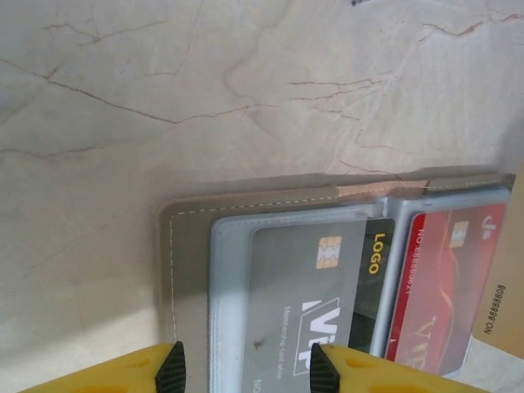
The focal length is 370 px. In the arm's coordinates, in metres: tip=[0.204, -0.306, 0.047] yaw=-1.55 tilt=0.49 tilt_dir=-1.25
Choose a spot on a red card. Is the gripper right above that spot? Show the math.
Red card: pixel (451, 244)
Spot straight below the gripper: (214, 320)
Error right in the image ~ 0.097 m
Error up in the image ~ 0.010 m
Image right, in the arm's axes = (cos(yaw), sin(yaw)) = (cos(-1.55), sin(-1.55)) = (0.021, -1.000)
Image up, in the arm's axes = (-sin(yaw), cos(yaw)) = (1.000, 0.021)
Move = error right * image right + error up * image up = 0.097 * (0.021, -1.000) + 0.010 * (1.000, 0.021) = (0.012, -0.097) m
New position = tip + move = (0.204, -0.306) + (0.012, -0.097) = (0.216, -0.403) m
Length of the move = sqrt(0.012**2 + (-0.097)**2) = 0.098 m
Lined up (within 0.02 m)? 0.098 >= 0.02, so no
